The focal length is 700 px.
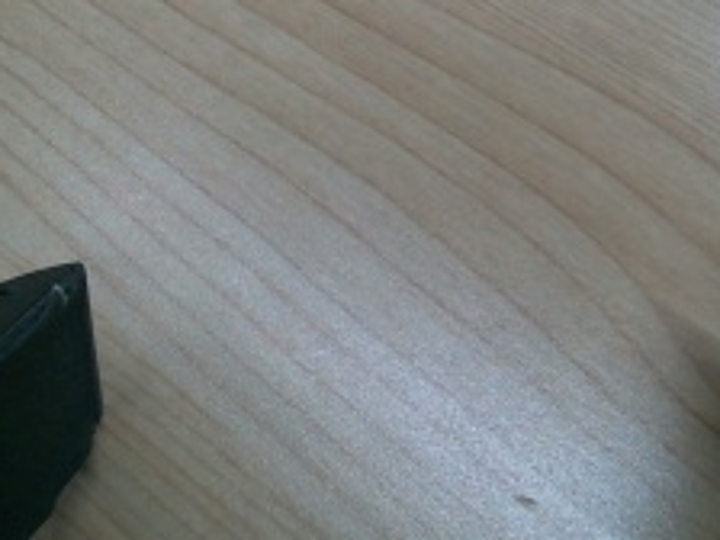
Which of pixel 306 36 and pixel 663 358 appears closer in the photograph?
pixel 663 358

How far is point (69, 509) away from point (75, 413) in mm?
21

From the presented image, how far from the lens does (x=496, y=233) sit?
0.367 feet

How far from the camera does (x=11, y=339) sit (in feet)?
0.218

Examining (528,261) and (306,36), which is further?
(306,36)

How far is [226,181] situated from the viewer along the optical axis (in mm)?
116

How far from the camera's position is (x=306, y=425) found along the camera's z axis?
9.9 cm

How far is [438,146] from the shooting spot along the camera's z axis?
119 millimetres

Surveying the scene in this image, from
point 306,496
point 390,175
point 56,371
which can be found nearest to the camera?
point 56,371

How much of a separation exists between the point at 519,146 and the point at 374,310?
39 mm

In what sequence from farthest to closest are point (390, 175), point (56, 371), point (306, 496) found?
point (390, 175) → point (306, 496) → point (56, 371)

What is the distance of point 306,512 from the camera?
0.307 feet

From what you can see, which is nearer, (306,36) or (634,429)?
(634,429)

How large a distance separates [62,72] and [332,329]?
71 mm

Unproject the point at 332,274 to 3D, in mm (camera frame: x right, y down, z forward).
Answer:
(-4, 1, 109)

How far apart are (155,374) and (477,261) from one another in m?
0.051

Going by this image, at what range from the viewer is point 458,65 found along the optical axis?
0.127 meters

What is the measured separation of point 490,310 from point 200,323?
0.044 metres

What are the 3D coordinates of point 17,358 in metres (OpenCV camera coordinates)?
(-0.033, 0.008, 0.067)

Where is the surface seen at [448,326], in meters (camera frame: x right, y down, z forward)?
(0.013, 0.008, 0.105)

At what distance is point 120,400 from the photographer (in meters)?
0.100

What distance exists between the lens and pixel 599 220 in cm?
11.3
